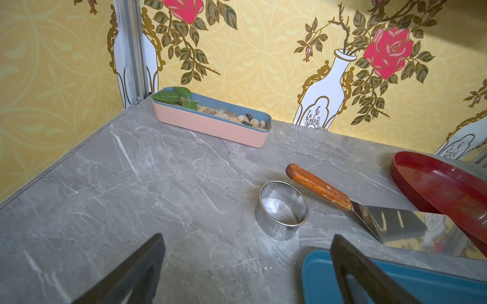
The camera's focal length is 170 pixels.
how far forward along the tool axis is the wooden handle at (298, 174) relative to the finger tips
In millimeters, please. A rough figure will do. 142mm
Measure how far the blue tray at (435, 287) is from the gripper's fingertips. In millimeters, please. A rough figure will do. 303mm
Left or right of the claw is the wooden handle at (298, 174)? Right
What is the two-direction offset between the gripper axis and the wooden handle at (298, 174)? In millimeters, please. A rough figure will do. 78mm to the right, 58mm down
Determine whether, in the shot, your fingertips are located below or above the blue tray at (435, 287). Above
